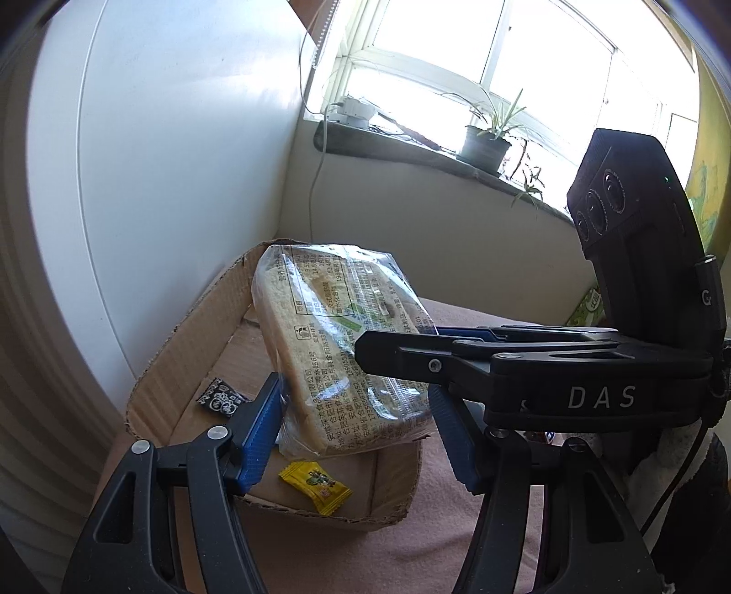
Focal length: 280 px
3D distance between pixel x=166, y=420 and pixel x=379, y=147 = 682 mm
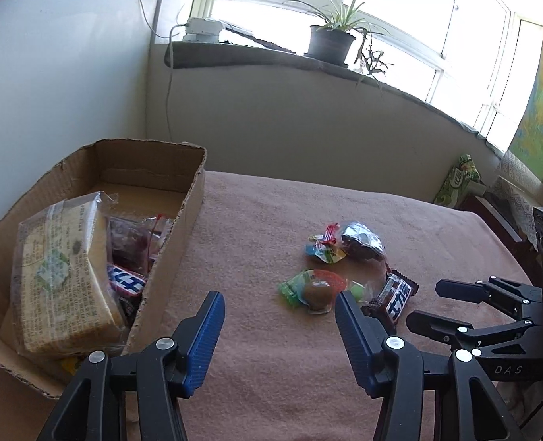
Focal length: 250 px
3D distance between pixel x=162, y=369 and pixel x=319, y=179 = 787 mm
